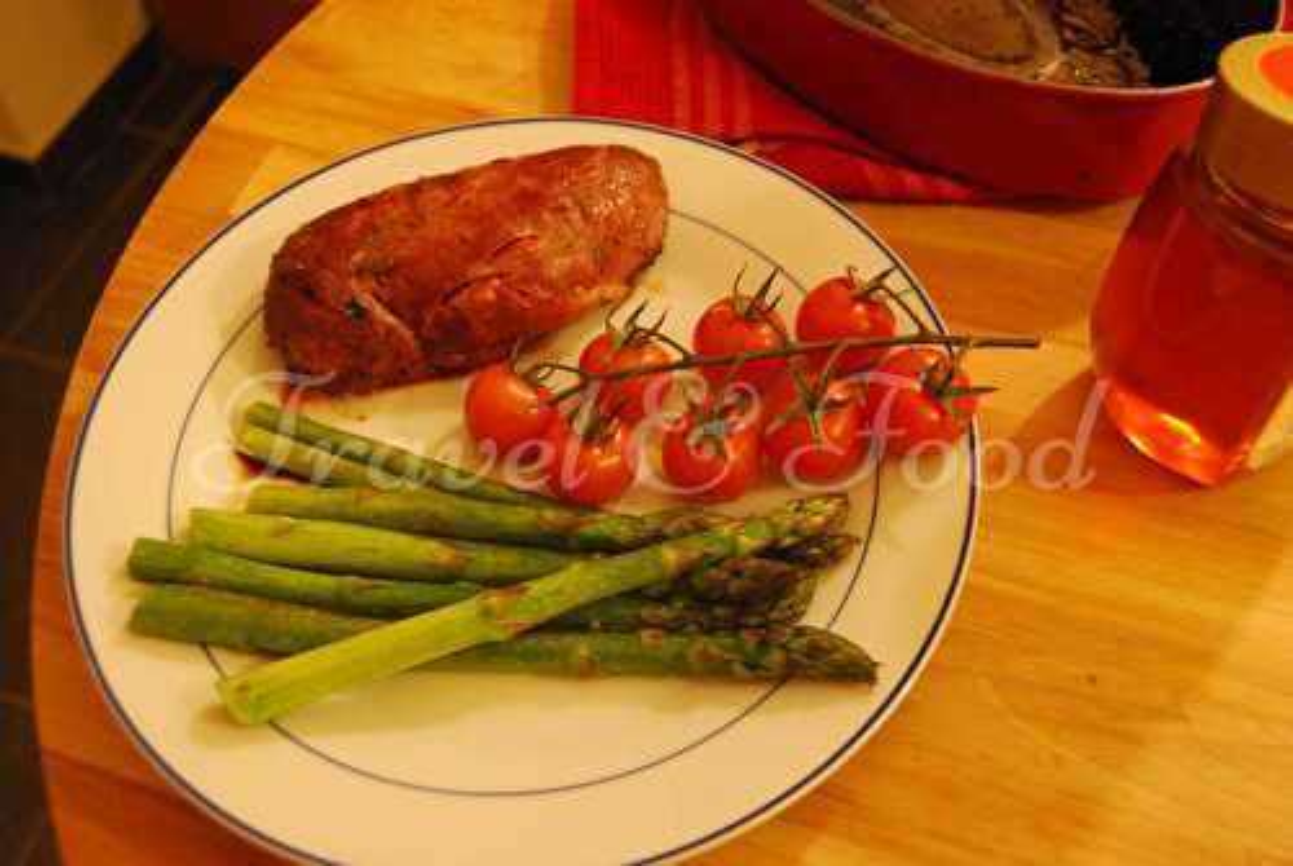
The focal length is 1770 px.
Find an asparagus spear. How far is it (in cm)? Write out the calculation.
Position in the image: (518, 652)
Endpoints: (135, 616), (875, 668)
Size in the image = sqrt((875 - 135)^2 + (668 - 616)^2) = 742 px
Actual size: about 18.8 cm
Depth = focal length * actual size / size in the image = 1770 * 18.8 / 742 = 44.8 cm
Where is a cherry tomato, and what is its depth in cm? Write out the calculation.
Position in the image: (919, 399)
Endpoints: (867, 407), (973, 394)
Size in the image = sqrt((973 - 867)^2 + (407 - 394)^2) = 107 px
Actual size: about 2.9 cm
Depth = focal length * actual size / size in the image = 1770 * 2.9 / 107 = 48.0 cm
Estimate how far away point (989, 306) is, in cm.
54.0
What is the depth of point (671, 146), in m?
0.563
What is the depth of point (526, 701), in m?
0.451
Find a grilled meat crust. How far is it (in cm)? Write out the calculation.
Position in the image: (461, 264)
Endpoints: (270, 332), (663, 197)
Size in the image = sqrt((663 - 270)^2 + (332 - 197)^2) = 416 px
Actual size: about 12.2 cm
Depth = focal length * actual size / size in the image = 1770 * 12.2 / 416 = 51.9 cm
